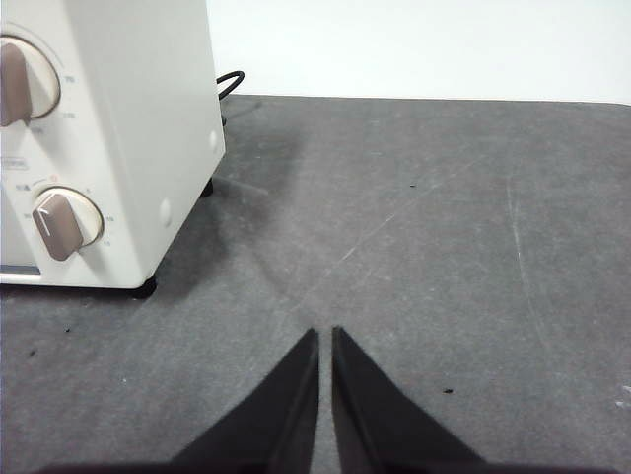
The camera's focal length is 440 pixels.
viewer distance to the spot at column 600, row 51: 596 millimeters.
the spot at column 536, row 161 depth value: 490 millimeters.
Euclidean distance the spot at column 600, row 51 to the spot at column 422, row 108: 242 millimeters.
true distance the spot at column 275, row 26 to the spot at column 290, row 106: 110 millimeters.
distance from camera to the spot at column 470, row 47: 613 millimeters.
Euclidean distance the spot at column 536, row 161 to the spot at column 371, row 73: 274 millimeters.
